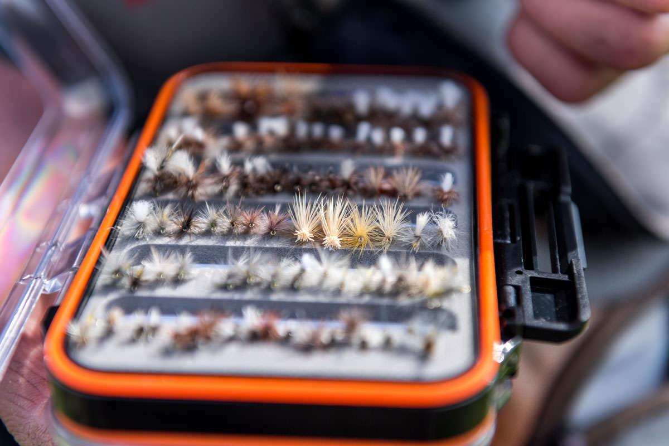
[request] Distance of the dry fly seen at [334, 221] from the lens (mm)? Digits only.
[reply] 218
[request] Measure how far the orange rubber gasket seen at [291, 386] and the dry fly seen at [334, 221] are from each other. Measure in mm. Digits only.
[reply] 47
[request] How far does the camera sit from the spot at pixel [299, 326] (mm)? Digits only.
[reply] 199
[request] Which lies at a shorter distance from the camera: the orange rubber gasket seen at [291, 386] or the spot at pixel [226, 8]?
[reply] orange rubber gasket seen at [291, 386]
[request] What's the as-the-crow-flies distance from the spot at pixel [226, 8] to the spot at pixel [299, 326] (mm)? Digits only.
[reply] 153
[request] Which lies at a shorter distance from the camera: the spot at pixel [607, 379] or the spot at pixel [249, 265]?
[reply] spot at pixel [249, 265]
